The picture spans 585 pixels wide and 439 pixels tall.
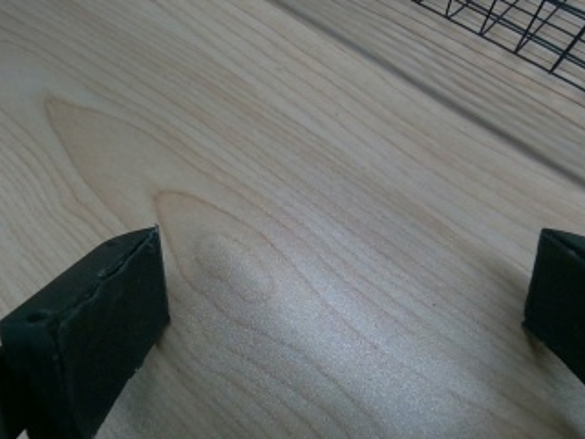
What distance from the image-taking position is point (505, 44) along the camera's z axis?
0.455 feet

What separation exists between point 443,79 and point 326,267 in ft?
0.26

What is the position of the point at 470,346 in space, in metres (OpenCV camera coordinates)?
(0.042, 0.030, 0.092)

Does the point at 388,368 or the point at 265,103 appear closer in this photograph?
the point at 388,368

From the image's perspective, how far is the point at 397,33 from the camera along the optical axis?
143 mm

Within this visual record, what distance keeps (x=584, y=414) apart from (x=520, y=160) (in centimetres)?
6.9

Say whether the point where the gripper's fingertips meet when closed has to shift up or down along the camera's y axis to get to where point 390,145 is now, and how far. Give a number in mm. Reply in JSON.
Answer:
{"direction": "up", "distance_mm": 29}

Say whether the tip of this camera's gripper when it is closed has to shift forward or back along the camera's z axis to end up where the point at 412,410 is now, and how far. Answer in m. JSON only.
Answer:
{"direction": "back", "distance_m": 0.025}

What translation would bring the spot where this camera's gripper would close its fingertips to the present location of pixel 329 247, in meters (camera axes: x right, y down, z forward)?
(-0.004, 0.001, -0.006)

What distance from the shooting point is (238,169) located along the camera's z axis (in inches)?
4.67

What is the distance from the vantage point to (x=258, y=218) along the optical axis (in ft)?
0.36

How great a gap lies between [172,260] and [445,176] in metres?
0.08

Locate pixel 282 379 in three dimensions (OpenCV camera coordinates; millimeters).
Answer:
(-2, 37, 91)

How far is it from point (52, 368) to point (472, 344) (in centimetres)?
8.5

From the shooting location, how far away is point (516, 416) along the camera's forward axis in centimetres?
8.5

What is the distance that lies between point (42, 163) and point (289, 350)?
0.09 meters

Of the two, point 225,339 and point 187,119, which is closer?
point 225,339

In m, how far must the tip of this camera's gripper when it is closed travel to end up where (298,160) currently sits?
0.03

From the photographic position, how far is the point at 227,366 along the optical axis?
9.3cm

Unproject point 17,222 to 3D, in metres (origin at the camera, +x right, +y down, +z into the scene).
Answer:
(-0.076, 0.001, 0.114)

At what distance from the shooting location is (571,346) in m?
0.07

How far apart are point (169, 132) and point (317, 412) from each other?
0.300 feet

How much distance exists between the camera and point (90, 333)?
0.204 ft

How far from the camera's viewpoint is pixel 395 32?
144mm

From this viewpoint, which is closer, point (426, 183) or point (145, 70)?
point (426, 183)

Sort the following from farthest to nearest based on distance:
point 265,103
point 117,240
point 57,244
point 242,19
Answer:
point 242,19 → point 265,103 → point 57,244 → point 117,240

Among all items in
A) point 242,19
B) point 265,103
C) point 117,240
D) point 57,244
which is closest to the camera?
point 117,240
